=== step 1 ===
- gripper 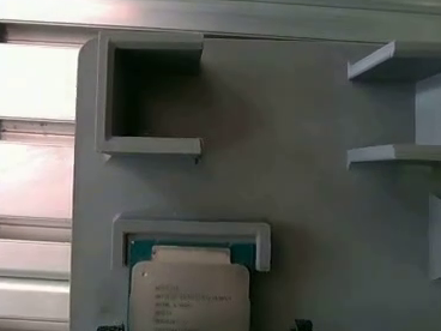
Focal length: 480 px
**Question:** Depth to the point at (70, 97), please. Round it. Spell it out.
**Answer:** Nineteen centimetres.

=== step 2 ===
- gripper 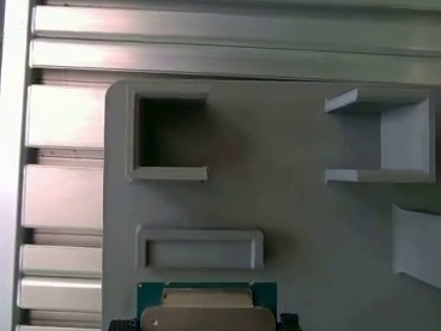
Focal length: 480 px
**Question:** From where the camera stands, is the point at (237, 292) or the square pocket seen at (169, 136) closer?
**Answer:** The point at (237, 292).

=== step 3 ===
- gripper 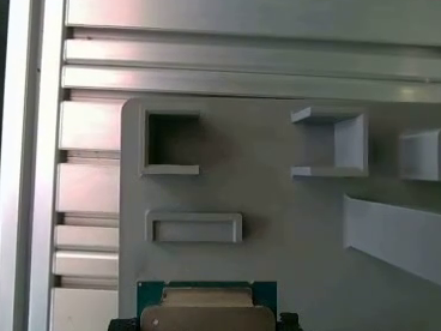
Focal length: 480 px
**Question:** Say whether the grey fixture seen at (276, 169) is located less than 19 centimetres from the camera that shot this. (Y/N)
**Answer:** N.

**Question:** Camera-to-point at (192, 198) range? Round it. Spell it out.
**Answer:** Thirty centimetres.

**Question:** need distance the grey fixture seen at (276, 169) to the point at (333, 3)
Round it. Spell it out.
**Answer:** Twelve centimetres.

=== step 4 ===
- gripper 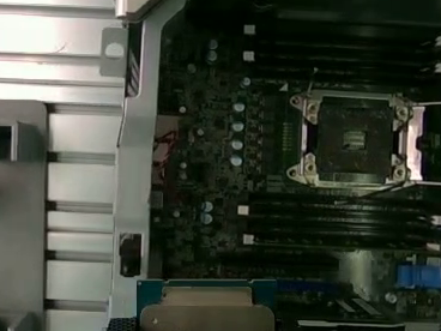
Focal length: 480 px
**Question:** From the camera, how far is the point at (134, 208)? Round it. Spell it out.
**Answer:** Twenty-one centimetres.

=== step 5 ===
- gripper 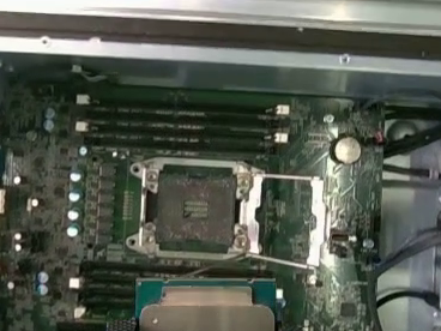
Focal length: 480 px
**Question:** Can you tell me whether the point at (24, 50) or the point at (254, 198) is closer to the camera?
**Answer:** The point at (24, 50).

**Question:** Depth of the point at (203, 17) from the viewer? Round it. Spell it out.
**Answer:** Thirty-nine centimetres.

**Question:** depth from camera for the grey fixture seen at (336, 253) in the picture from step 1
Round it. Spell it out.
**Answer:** Nineteen centimetres.

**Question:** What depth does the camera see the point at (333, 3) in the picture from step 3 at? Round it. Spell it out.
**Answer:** Thirty-two centimetres.

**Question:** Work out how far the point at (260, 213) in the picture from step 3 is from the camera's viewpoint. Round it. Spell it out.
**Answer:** Thirty centimetres.

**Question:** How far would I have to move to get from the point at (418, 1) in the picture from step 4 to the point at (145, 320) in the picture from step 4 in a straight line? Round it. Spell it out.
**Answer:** Twenty-nine centimetres.

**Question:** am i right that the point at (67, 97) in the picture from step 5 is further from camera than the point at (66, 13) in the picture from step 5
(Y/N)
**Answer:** Y.

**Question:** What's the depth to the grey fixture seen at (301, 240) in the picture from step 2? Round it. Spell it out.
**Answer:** Twenty-four centimetres.

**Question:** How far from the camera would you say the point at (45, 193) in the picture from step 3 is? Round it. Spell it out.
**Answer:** Thirty centimetres.

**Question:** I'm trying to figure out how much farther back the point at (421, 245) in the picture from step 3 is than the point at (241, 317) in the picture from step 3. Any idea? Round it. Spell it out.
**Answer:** Seven centimetres.

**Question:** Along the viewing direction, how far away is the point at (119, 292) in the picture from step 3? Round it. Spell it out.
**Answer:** Twenty-nine centimetres.

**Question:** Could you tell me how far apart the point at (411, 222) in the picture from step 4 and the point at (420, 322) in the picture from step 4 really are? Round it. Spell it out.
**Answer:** Eight centimetres.

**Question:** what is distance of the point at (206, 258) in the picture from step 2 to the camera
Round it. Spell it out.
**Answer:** Twenty-two centimetres.

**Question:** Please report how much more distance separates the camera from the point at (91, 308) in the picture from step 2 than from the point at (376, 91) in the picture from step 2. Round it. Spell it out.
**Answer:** Three centimetres.

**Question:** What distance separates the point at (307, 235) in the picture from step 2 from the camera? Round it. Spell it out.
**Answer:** Twenty-four centimetres.

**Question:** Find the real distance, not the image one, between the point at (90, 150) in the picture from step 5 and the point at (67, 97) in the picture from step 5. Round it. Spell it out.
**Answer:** Four centimetres.

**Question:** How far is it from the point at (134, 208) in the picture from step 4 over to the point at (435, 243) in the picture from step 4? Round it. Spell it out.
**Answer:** Twenty-six centimetres.

